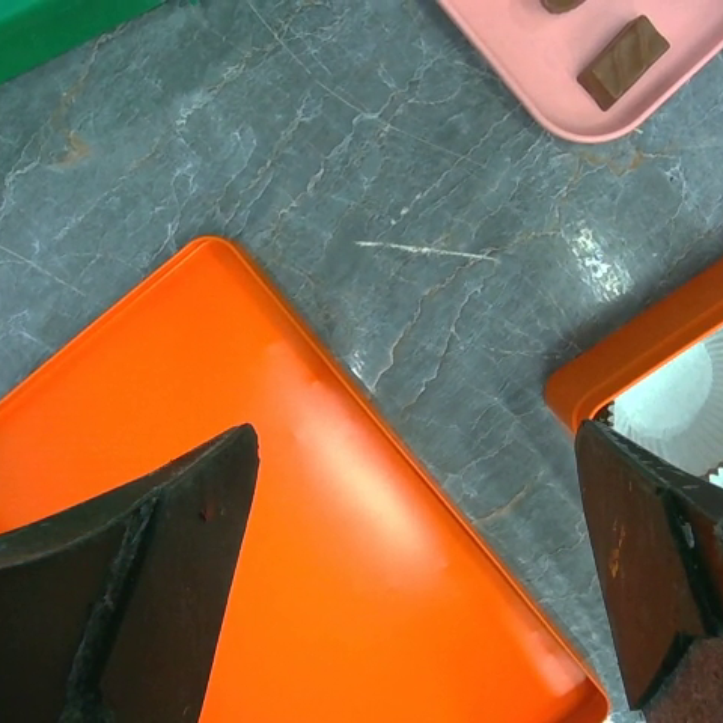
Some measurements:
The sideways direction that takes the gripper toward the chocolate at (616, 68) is right.
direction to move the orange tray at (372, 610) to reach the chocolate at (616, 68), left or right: right
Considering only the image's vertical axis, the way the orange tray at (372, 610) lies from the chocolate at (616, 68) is down.
